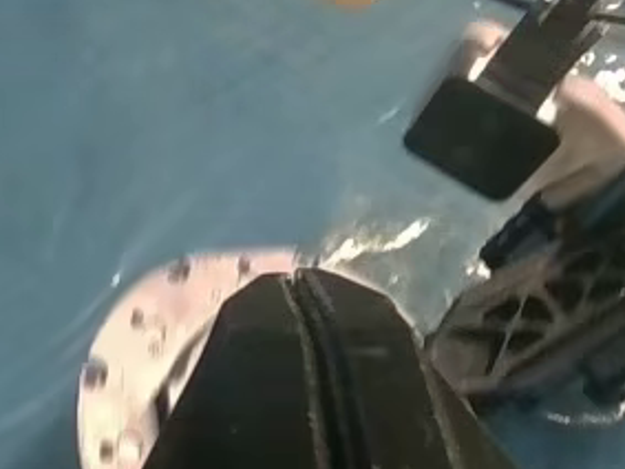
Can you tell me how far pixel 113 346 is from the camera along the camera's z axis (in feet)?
0.70

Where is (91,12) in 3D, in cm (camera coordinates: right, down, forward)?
(-10.2, -10.3, 39.3)

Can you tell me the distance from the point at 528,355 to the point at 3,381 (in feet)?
0.47

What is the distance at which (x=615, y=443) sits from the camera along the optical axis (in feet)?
0.97

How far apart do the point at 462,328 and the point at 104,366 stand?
0.11m

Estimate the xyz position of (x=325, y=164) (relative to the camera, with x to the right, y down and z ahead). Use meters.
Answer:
(0.005, -0.028, 0.359)

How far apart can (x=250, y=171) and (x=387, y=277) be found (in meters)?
0.07

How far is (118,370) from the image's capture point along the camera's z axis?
8.26 inches

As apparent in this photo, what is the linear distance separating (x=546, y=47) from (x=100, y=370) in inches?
5.84

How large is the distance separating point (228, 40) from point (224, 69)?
2.7 centimetres

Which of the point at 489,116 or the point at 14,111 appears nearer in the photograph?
the point at 489,116

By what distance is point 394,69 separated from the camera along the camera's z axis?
0.44 meters

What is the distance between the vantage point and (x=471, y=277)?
1.101 ft

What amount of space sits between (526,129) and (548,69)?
0.057 feet

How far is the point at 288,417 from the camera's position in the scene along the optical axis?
69mm

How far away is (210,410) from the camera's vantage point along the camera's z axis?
0.232 ft

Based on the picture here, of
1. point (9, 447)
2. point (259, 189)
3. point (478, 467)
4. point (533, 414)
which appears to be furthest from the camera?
point (259, 189)

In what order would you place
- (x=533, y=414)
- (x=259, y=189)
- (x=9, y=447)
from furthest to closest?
(x=259, y=189) → (x=533, y=414) → (x=9, y=447)

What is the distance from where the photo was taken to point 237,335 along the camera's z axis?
80 millimetres

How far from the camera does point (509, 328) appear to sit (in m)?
0.25

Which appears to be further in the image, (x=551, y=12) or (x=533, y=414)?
(x=533, y=414)

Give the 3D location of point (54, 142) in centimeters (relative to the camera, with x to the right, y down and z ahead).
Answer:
(-9.5, -3.4, 31.3)

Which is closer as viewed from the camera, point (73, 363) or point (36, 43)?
point (73, 363)
